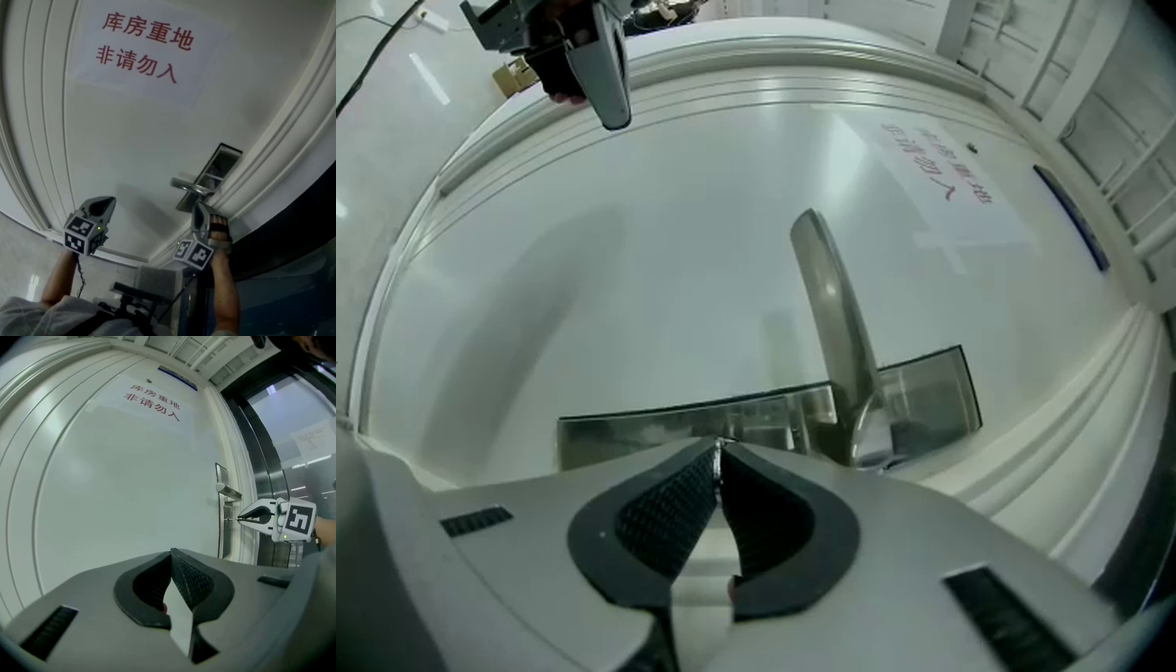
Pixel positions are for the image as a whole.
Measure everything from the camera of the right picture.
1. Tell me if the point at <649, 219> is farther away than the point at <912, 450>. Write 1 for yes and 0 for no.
1
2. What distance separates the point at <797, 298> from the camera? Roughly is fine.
~19 cm
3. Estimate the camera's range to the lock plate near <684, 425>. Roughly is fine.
~15 cm
